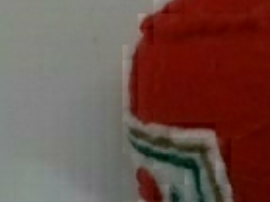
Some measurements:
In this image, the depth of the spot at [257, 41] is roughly 12.5 cm.
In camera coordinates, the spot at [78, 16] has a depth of 17.7 cm.
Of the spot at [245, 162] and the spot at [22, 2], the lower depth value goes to the spot at [245, 162].
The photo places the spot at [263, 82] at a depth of 12.5 cm.
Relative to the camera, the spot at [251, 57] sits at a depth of 12.5 cm.
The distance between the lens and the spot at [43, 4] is 17.7 cm.
